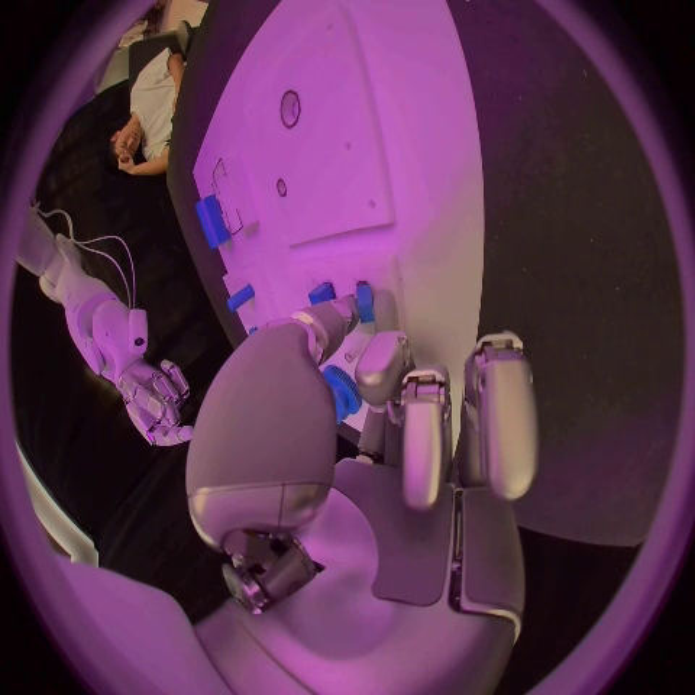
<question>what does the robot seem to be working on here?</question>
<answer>handling small parts on a board</answer>
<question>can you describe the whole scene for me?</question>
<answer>a grey robot hand fills the foreground, reaching over a pale work surface lit in purple, with flat boards and several blue parts on it. another robot arm and hand is off to the left against a dark background. a person in a white shirt is visible at the upper left, and the round edge of the lens frames the view.</answer>
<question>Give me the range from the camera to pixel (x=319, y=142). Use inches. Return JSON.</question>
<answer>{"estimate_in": 3.9}</answer>
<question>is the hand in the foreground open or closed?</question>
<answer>partly closed, thumb and a finger pinching</answer>
